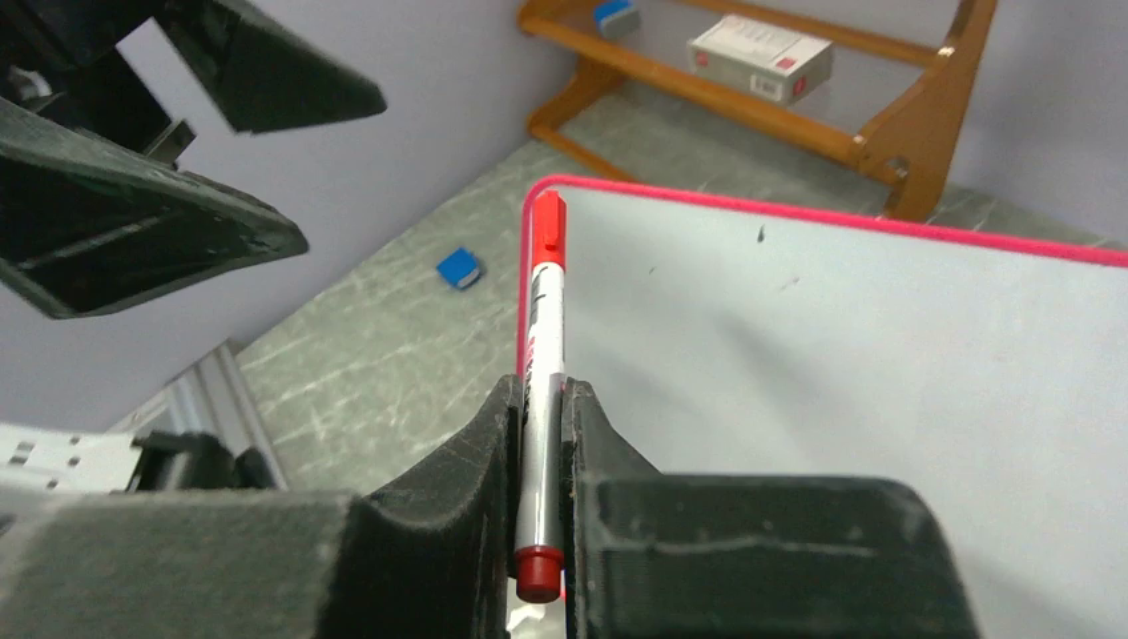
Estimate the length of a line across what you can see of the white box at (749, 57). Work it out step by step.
Real size ≈ 12.7 cm
Endpoints: (690, 40), (826, 79)
Size in the image = √((826 − 690)² + (79 − 40)²) = 141 px
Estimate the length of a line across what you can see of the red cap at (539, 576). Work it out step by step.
Real size ≈ 1.0 cm
Endpoints: (539, 546), (539, 603)
Size in the image = 603 − 546 = 57 px
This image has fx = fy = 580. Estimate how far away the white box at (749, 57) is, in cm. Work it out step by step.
Depth = focal length × real size / size in the image = 580 × 12.7 / 141 = 52.2 cm
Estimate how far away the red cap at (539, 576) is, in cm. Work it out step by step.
Depth = focal length × real size / size in the image = 580 × 1.0 / 57 = 10.2 cm
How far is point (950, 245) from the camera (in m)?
0.24
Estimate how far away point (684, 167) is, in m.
0.71
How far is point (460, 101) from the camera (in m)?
0.75
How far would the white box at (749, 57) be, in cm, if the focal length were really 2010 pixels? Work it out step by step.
Depth = focal length × real size / size in the image = 2010 × 12.7 / 141 = 181.0 cm
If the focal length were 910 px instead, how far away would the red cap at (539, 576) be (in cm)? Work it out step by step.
Depth = focal length × real size / size in the image = 910 × 1.0 / 57 = 16.0 cm
